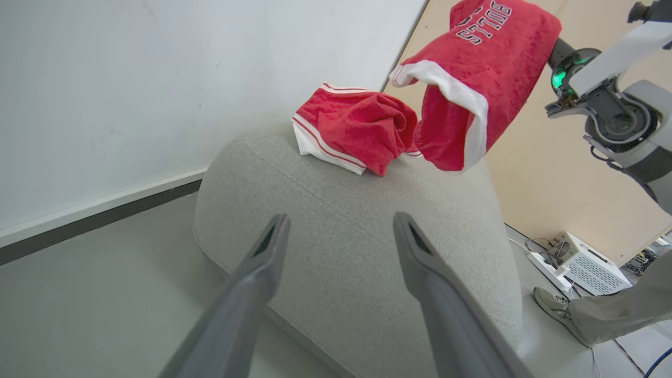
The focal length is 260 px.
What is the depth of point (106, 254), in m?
0.491
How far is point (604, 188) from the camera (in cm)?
119.1
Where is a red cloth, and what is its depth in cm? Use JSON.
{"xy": [355, 118], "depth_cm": 37.8}
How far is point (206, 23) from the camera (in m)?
0.476
